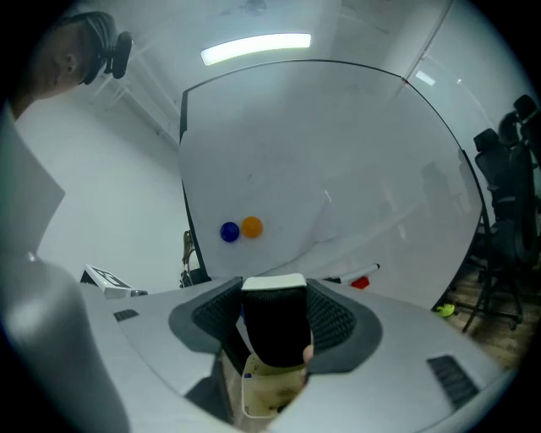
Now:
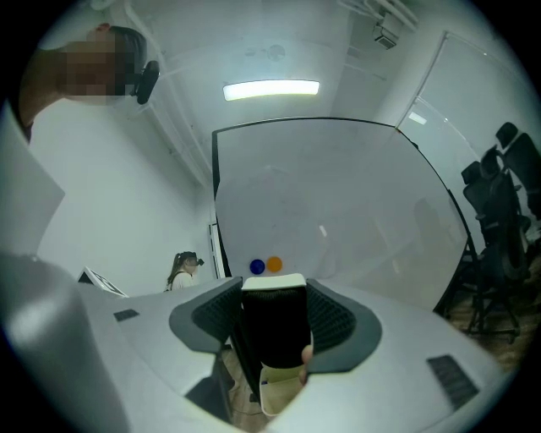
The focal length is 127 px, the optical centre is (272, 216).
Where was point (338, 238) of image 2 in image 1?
[340, 189]
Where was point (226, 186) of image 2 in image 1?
[192, 140]
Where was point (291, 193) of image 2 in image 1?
[272, 135]
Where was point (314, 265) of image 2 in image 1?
[305, 229]
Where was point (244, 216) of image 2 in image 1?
[213, 170]
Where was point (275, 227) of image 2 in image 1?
[252, 178]
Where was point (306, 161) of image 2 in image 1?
[292, 100]
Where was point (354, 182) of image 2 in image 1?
[357, 122]
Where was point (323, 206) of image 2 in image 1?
[317, 149]
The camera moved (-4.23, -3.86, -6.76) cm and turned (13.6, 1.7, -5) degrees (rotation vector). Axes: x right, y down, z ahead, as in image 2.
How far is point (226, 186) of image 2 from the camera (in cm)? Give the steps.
Same point in image 1: (192, 140)
Lens distortion: too large to triangulate
Depth ≈ 30.9 cm
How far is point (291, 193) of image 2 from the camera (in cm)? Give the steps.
Same point in image 1: (272, 135)
Lens distortion: too large to triangulate
Depth ≈ 31.7 cm
